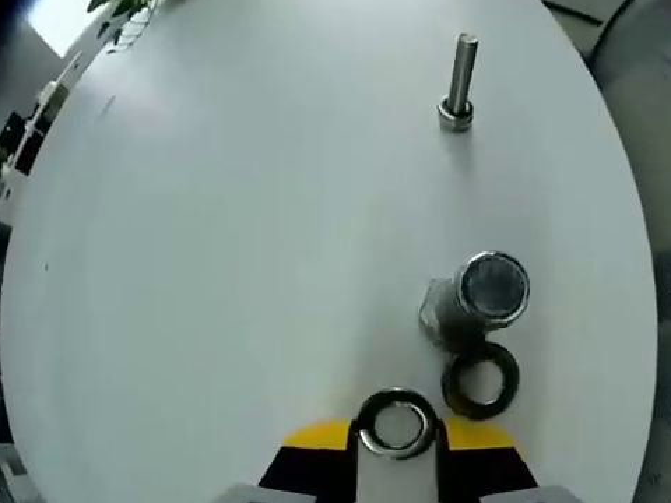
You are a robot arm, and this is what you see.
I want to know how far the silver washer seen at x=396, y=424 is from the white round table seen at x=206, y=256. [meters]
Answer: About 0.141 meters apart.
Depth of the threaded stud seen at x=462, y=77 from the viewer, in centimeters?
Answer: Maybe 11.4 centimeters.
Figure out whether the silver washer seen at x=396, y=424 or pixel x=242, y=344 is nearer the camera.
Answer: The silver washer seen at x=396, y=424, it seems.
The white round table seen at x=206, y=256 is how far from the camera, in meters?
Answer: Close to 0.169 meters.
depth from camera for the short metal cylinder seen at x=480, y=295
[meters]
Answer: It's 0.064 meters away.
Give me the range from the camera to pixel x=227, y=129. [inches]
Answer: Pixel x=227, y=129 sits about 7.7 inches away.
